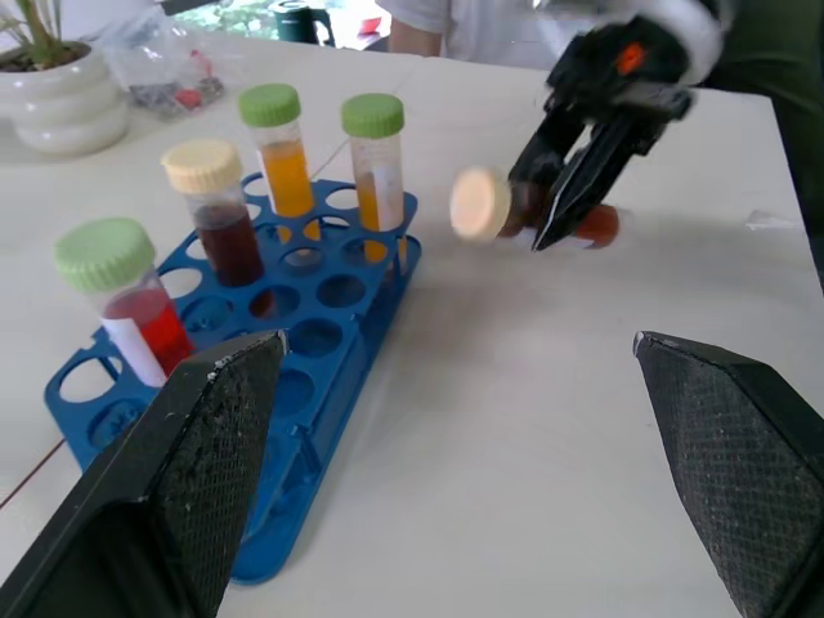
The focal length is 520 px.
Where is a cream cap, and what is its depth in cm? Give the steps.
Location: (201, 166)
Edges: (166, 171), (240, 162)
Apparent span = √((240 − 166)² + (171 − 162)²) = 75 px
Physical span ≈ 3.4 cm
Distance = focal length × physical span / apparent span = 520 × 3.4 / 75 = 23.6 cm
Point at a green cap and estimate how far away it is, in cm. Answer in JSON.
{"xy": [101, 256], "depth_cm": 19.3}
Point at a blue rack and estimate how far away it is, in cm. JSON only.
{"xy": [336, 296], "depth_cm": 28.9}
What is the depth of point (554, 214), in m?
0.27
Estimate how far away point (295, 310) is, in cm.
27.2
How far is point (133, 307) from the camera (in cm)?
20.9
